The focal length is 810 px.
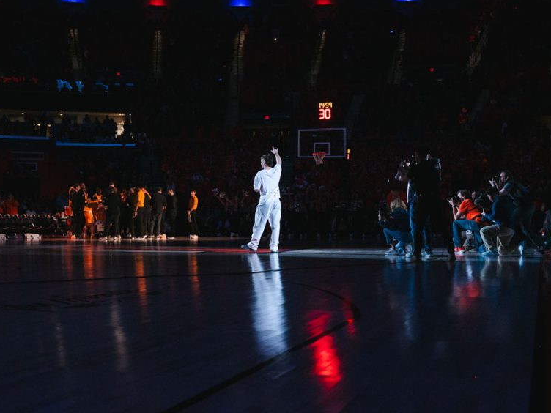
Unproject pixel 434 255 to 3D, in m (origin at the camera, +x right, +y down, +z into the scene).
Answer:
(2.63, 0.82, 13.50)

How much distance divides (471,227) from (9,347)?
40.0 ft

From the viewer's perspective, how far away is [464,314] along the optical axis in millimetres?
5463

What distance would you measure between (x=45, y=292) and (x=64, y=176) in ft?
98.8

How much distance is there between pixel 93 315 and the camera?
527cm

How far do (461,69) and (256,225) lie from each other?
30.6 metres

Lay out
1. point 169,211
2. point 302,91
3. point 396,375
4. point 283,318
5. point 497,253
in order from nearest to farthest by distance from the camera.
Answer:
point 396,375
point 283,318
point 497,253
point 169,211
point 302,91

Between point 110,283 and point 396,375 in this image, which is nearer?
point 396,375

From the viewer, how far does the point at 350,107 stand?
39157 millimetres

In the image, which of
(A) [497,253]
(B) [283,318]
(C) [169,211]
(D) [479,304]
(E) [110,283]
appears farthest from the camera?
(C) [169,211]

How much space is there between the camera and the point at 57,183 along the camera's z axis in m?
36.0

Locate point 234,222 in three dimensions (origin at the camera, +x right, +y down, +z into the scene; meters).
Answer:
(-1.47, 0.59, 29.21)

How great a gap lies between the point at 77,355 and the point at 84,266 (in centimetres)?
689

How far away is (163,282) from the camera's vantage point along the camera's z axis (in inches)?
318

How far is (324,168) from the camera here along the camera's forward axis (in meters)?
32.7

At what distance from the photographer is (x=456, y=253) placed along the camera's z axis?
14914mm

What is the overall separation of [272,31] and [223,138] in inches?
370

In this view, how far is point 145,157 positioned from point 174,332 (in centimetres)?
3120

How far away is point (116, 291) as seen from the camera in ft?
23.3

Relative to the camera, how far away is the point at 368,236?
2813 cm

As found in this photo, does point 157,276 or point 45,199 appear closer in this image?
point 157,276

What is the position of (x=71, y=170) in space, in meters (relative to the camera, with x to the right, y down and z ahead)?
(-9.11, -1.59, 36.06)

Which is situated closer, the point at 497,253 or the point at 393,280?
the point at 393,280
